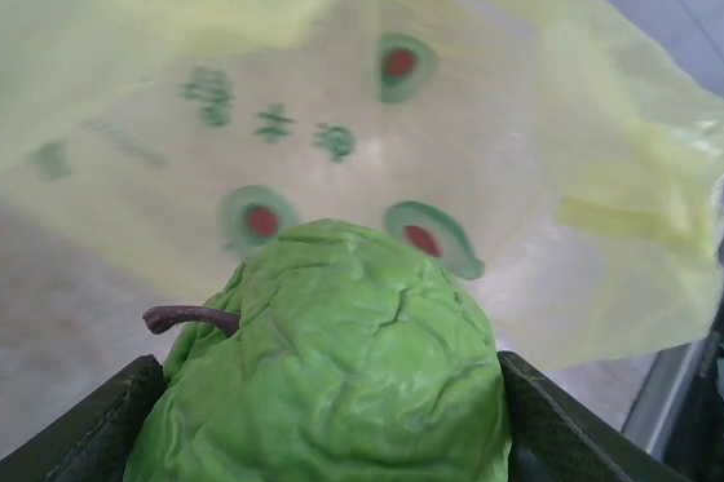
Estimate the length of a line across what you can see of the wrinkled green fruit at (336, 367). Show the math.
Actual span ≈ 6.0 cm
Edges: (164, 367), (500, 367)
Span in the image = 500 − 164 = 336 px
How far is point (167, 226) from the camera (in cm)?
21.4
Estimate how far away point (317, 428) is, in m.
0.07
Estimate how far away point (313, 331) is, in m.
0.07
